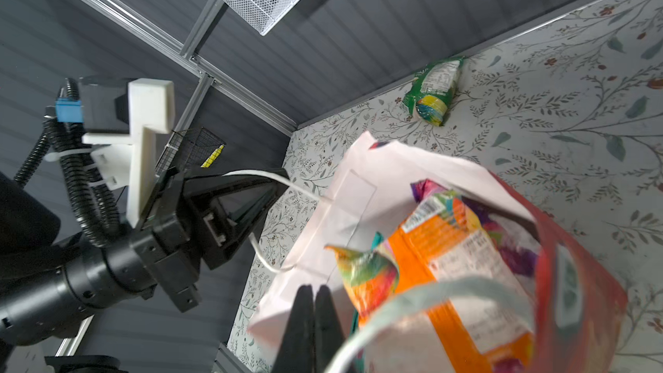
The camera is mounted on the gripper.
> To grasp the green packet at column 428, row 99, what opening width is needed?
9.2 centimeters
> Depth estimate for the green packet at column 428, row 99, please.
54.4 centimeters
